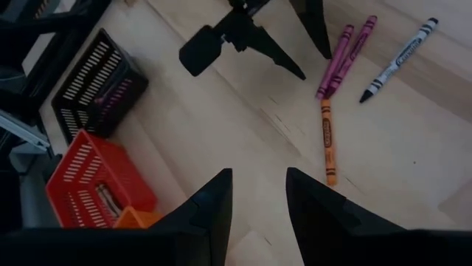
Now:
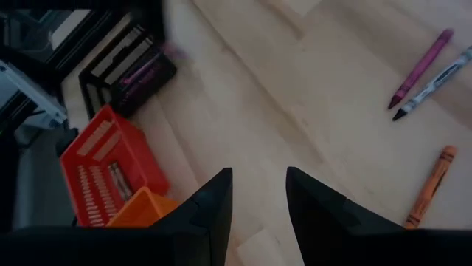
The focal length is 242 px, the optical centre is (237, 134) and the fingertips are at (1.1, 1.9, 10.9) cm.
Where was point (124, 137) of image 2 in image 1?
[103, 159]
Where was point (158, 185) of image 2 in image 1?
[145, 202]
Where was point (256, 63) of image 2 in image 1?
[224, 65]
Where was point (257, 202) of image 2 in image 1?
[245, 205]
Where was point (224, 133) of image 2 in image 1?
[205, 141]
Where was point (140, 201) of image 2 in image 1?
[127, 220]
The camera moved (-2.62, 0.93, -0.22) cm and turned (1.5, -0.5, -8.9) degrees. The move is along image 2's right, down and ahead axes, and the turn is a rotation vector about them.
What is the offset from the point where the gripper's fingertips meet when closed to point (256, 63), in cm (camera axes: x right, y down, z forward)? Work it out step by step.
Match in image 1: (224, 65)
Lens distortion: small
With the camera's turn undone = (224, 65) rotated by (-1.5, 0.5, 8.9) degrees = (236, 71)
Parallax in x = 236 - 256 = -20 px
Pixels from centre = 236 - 237 = -1 px
Depth = (focal length * move right - pixels from centre * move ahead) / parallax = (242 * (-2.62) - (-1) * (-0.22)) / (-20) = (-634.04 - 0.22) / (-20) = -634.26 / (-20) = 31.7 cm
Right of the camera = (x - centre x) * depth / focal length = (256 - 237) * 31.7 / 242 = 2.5 cm
Down from the camera = (y - centre y) * depth / focal length = (63 - 134) * 31.7 / 242 = -9.3 cm
Offset = (right, down, depth) - fingertips = (2.5, -9.3, 31.7) - (1.1, 1.9, 10.9) = (1.4, -11.2, 20.8) cm
Is that point where the fingertips would close? no
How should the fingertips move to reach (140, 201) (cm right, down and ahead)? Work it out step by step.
Match in image 1: (127, 220)
Lens distortion: small
With the camera's turn undone = (127, 220) rotated by (-1.5, 0.5, 8.9) degrees = (116, 209)
Parallax in x = 116 - 140 = -24 px
Pixels from centre = 116 - 237 = -121 px
Depth = (focal length * move right - pixels from centre * move ahead) / parallax = (242 * (-2.62) - (-121) * (-0.22)) / (-24) = (-634.04 - 26.62) / (-24) = -660.66 / (-24) = 27.5 cm
Right of the camera = (x - centre x) * depth / focal length = (140 - 237) * 27.5 / 242 = -11.0 cm
Down from the camera = (y - centre y) * depth / focal length = (201 - 134) * 27.5 / 242 = 7.6 cm
Offset = (right, down, depth) - fingertips = (-11.0, 7.6, 27.5) - (1.1, 1.9, 10.9) = (-12.1, 5.7, 16.6) cm
Is that point where the fingertips would close? no
